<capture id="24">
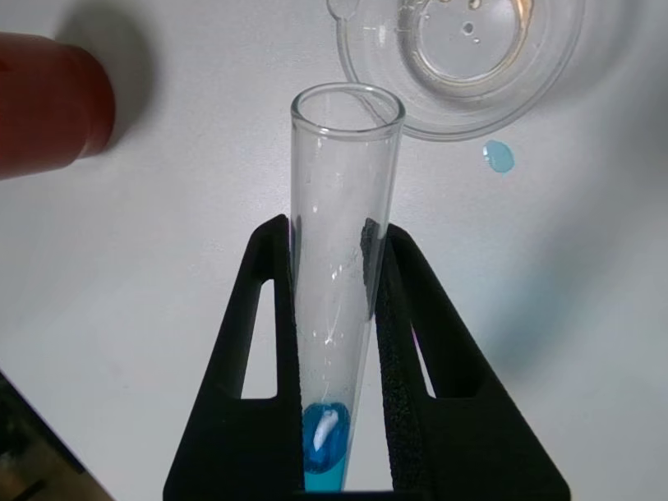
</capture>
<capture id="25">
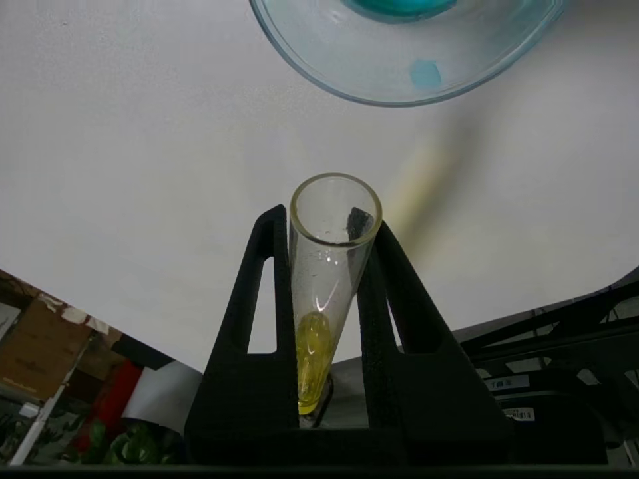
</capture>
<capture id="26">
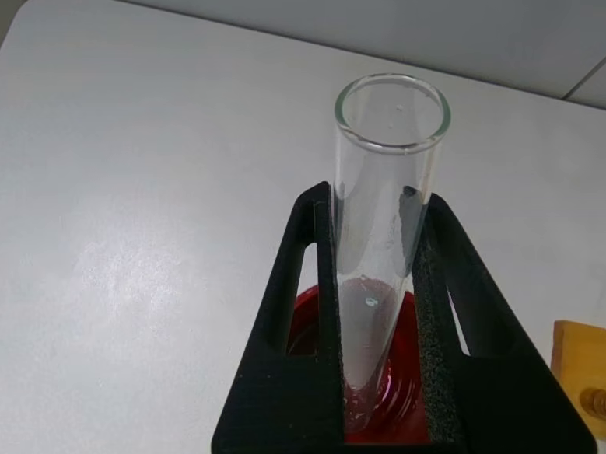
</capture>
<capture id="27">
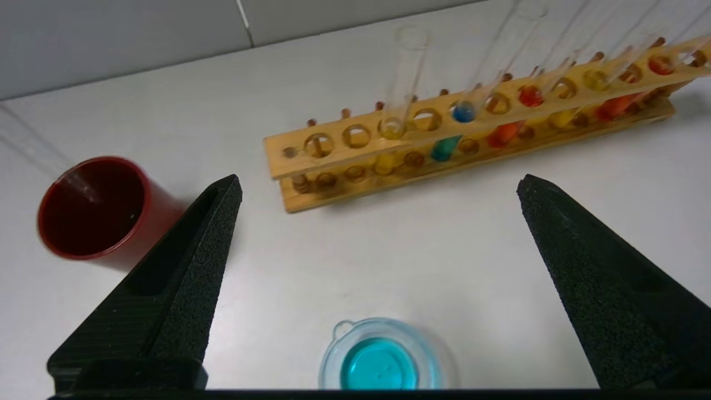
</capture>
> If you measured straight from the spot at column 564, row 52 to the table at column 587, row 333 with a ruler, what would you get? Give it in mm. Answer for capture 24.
About 125 mm.
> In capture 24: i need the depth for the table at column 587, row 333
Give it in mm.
About 255 mm.
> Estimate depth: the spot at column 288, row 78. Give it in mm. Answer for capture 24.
About 275 mm.
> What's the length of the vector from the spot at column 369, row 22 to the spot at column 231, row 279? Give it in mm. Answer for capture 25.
About 211 mm.
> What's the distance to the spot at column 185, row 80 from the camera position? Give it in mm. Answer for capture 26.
About 347 mm.
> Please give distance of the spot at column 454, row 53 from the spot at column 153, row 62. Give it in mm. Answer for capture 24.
About 172 mm.
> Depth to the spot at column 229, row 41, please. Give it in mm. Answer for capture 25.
About 182 mm.
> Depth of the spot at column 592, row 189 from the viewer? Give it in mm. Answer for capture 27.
About 358 mm.
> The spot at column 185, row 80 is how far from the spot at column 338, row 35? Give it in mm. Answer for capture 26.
About 110 mm.
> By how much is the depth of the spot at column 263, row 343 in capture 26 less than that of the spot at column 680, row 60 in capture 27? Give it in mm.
222 mm.
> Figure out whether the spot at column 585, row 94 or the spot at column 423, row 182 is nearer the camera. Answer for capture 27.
The spot at column 585, row 94.
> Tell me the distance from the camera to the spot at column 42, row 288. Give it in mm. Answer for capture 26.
About 307 mm.
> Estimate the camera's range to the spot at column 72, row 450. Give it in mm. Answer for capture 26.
About 284 mm.
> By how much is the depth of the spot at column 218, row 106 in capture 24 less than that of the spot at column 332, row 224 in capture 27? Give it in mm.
57 mm.
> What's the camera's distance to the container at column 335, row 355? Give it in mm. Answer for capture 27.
About 294 mm.
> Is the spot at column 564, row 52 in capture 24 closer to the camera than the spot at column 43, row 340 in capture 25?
Yes.
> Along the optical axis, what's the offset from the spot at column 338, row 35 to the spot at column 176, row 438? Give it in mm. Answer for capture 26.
About -58 mm.
